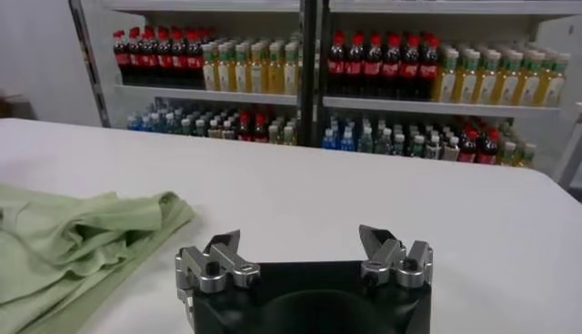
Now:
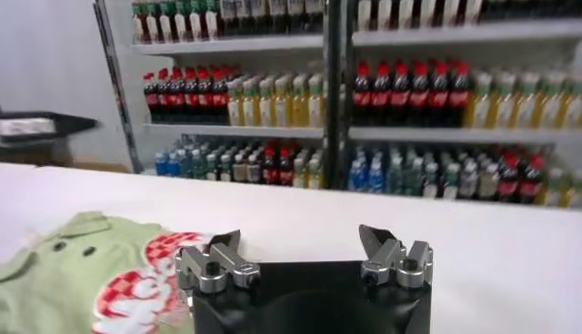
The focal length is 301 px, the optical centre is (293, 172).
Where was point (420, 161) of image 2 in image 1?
[390, 131]
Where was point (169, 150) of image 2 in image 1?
[142, 113]
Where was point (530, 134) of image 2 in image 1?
[491, 108]
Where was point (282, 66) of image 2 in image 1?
[258, 31]
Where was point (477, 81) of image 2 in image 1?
[446, 55]
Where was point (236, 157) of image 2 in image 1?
[211, 122]
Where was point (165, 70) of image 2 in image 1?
[136, 28]
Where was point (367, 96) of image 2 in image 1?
[342, 65]
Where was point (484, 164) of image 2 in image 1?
[448, 136]
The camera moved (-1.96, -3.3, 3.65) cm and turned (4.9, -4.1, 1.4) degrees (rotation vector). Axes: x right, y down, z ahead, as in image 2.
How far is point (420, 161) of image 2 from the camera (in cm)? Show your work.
Match in image 1: (390, 131)
Lens distortion: small
Without the rotation = (390, 131) rotated by (-4.9, 4.1, -1.4) degrees = (413, 154)
Shift in x = 413 - 420 = -7 px, too small to triangulate
Depth: about 123.2 cm
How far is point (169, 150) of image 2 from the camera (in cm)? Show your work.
Match in image 1: (142, 113)
Lens distortion: small
Without the rotation = (142, 113) rotated by (-4.9, 4.1, -1.4) degrees = (169, 144)
Shift in y = 144 - 150 = -6 px, too small to triangulate
Depth: about 158.0 cm
